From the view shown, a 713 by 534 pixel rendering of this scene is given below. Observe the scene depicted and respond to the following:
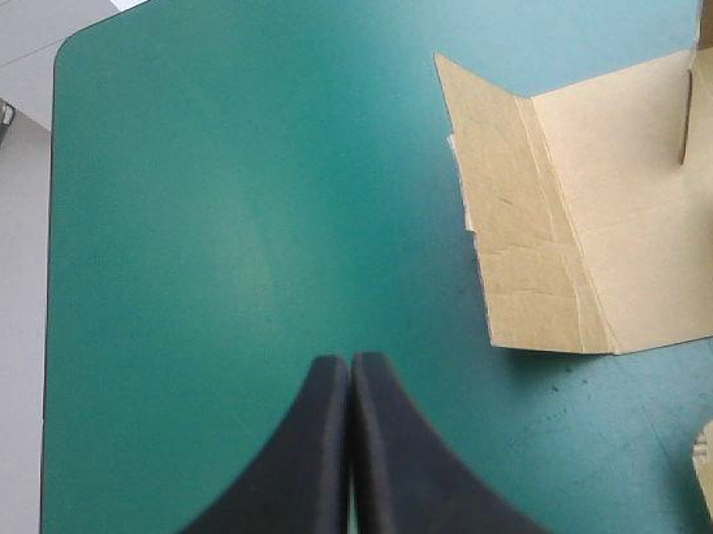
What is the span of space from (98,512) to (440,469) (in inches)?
16.93

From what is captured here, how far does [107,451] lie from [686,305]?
1.252ft

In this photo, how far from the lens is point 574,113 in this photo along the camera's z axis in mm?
420

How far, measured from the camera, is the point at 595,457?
1.175 feet

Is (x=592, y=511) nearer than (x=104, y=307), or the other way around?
(x=592, y=511)

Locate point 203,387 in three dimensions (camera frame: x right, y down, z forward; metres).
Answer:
(-0.105, 0.083, 0.446)

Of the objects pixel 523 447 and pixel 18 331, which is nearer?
pixel 523 447

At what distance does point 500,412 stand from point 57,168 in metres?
0.422

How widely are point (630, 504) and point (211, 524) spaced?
33.3cm

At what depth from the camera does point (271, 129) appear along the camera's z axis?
1.627ft

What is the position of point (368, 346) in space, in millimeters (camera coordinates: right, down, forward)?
(8, 51, 418)

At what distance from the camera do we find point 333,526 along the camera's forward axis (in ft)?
0.226

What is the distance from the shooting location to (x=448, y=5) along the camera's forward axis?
479 millimetres

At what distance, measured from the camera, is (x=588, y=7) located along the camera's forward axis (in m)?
0.441

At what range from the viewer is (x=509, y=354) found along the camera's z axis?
0.388m

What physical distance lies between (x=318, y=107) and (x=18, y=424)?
1.308 metres

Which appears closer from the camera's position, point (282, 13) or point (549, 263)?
point (549, 263)

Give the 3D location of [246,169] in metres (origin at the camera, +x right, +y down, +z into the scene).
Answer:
(-0.085, -0.075, 0.491)

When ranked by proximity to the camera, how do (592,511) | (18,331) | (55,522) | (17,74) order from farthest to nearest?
(18,331) → (17,74) → (55,522) → (592,511)

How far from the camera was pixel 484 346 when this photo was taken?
0.394m

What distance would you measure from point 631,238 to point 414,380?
0.505 feet

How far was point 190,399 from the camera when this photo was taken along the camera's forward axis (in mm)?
446

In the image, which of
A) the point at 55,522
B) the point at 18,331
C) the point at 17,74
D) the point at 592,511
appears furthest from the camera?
the point at 18,331
